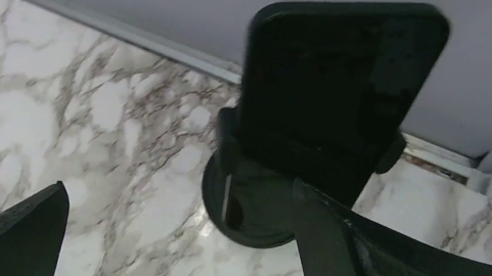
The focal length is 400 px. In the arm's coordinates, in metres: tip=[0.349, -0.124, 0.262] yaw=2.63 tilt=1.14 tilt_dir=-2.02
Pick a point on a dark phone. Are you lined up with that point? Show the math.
Dark phone: at (337, 73)
Going straight down, the gripper lands at: (222, 229)
Offset right in the image ≈ 0.060 m
Offset up in the image ≈ 0.043 m
Image right, in the arm's axes = (cos(yaw), sin(yaw)) = (cos(2.63), sin(2.63)) = (-0.872, 0.490)
Image up, in the arm's axes = (-sin(yaw), cos(yaw)) = (-0.490, -0.872)
Move = offset right × image right + offset up × image up = 0.060 × (-0.872, 0.490) + 0.043 × (-0.490, -0.872) = (-0.073, -0.008) m
New position = tip + move = (0.349, -0.124) + (-0.073, -0.008) = (0.276, -0.132) m
Distance to move = √((-0.073)² + (-0.008)²) = 0.073 m
Lined up (within 0.02 m)? 0.073 ≥ 0.02, so no
